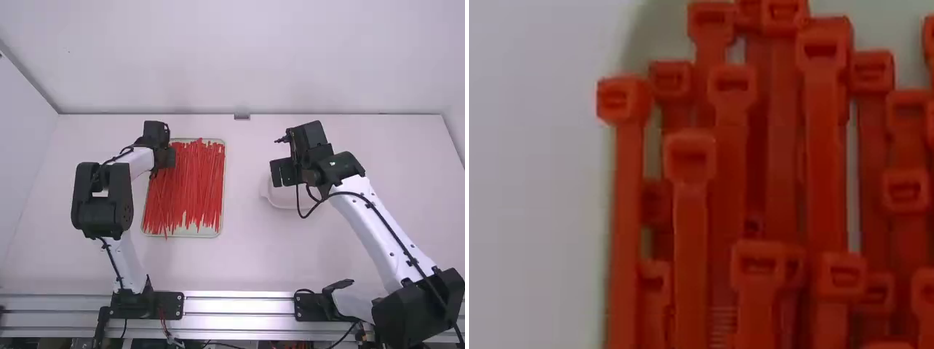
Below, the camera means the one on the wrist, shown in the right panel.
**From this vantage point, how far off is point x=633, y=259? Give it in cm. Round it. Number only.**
12

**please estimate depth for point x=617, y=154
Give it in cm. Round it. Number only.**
13

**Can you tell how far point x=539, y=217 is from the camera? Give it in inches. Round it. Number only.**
6

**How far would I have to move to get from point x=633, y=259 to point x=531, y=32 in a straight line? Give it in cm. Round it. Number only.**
6

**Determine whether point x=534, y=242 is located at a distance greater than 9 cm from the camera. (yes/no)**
Yes.

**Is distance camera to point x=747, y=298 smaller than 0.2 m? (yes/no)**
Yes.

